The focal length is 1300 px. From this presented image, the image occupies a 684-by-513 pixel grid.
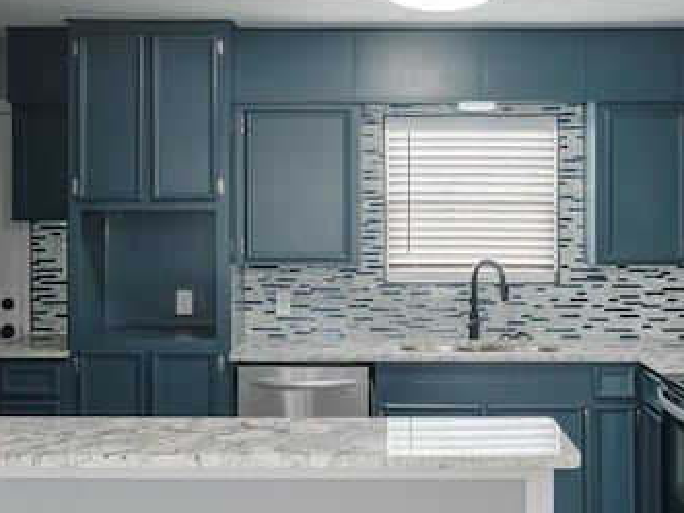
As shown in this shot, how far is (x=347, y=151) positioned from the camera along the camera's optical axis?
5.93 meters

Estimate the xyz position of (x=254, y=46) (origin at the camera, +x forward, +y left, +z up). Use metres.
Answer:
(5.91, 0.40, 0.95)

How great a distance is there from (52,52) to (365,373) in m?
2.05

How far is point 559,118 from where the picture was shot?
626 cm

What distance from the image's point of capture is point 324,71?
19.4 feet

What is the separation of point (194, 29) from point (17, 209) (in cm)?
119

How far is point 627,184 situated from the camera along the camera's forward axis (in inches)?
236

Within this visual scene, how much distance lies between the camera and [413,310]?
6.26m

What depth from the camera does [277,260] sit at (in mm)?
5938

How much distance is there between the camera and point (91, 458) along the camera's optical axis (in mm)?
2609

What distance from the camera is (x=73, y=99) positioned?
5.68 m

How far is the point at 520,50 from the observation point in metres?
5.93

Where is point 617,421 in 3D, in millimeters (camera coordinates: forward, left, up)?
(5718, -1216, -729)

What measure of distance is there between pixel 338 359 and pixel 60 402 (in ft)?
4.04

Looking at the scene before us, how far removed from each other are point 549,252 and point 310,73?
57.6 inches

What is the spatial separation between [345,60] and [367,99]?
0.21 meters

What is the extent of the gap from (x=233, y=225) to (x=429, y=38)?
123 cm

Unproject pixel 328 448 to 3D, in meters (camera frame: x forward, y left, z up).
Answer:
(2.67, 0.03, -0.39)
